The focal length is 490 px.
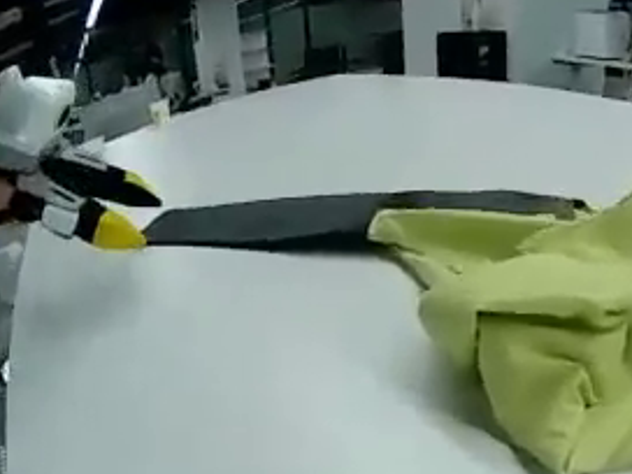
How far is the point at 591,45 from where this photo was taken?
2.21 m

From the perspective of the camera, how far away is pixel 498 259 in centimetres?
30.2

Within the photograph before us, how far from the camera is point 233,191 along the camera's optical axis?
0.61m

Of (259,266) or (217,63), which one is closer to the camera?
(259,266)

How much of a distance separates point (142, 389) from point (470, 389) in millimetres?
198

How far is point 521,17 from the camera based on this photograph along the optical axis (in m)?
2.41

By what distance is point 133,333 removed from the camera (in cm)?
34.9

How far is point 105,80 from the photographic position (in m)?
5.34

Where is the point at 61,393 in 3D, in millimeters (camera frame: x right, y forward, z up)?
(-188, 304, -94)

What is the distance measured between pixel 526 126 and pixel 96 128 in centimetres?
211.0

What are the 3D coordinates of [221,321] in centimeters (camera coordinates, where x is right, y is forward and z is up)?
(-6.6, 33.1, -5.4)

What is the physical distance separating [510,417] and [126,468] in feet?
0.64

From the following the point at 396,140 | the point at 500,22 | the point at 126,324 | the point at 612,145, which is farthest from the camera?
the point at 500,22

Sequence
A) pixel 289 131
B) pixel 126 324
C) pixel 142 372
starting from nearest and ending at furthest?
pixel 142 372
pixel 126 324
pixel 289 131

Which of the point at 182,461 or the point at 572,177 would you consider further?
the point at 572,177

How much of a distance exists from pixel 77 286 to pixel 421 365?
0.38 metres

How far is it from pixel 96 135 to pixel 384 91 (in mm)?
1626

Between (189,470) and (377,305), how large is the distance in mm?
152

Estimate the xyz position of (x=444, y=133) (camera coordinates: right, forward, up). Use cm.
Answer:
(17.8, 68.8, 15.3)

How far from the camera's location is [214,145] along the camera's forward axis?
924 millimetres

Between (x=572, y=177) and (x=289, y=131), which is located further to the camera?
(x=289, y=131)

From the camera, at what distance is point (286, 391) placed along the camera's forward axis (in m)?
0.25

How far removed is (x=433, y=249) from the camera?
0.33 metres
